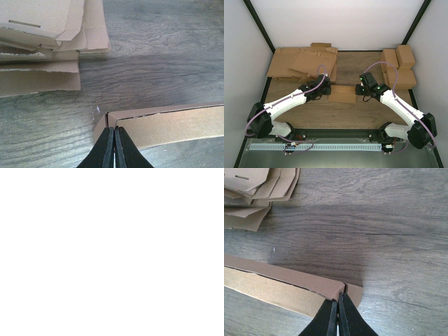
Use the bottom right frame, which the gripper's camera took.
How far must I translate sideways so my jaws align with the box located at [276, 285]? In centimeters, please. 4.9 cm left
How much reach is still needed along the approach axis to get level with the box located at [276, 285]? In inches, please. 0.6 in
